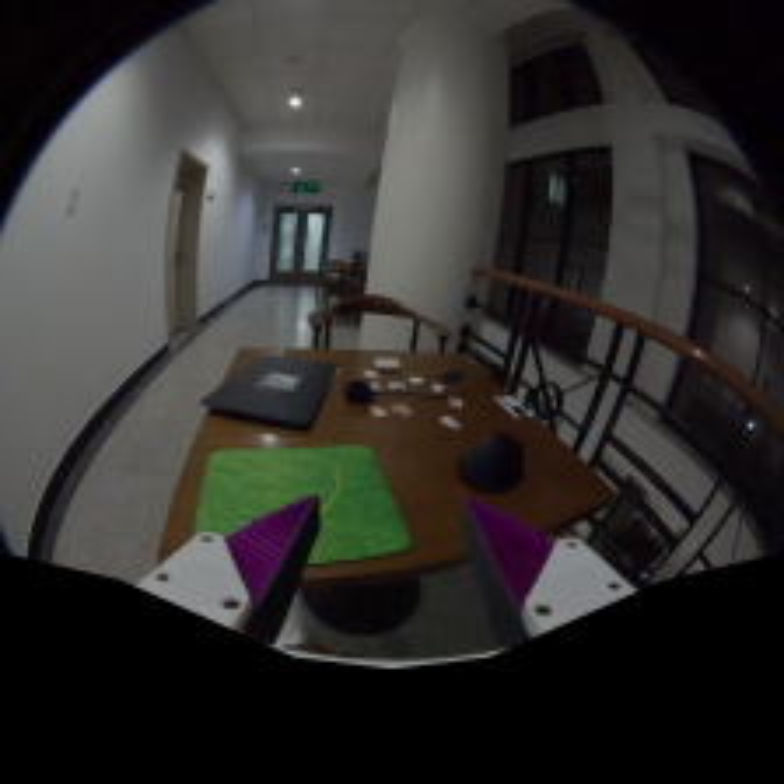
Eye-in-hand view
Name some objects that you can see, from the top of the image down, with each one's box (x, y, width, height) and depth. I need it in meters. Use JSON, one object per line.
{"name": "glass double door", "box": [273, 206, 59, 78], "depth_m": 6.322}
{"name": "wooden chair", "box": [308, 294, 144, 60], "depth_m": 1.508}
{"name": "black laptop", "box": [203, 357, 133, 73], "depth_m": 0.590}
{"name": "black cap", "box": [458, 434, 67, 60], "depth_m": 0.412}
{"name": "green mat", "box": [196, 444, 214, 120], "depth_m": 0.357}

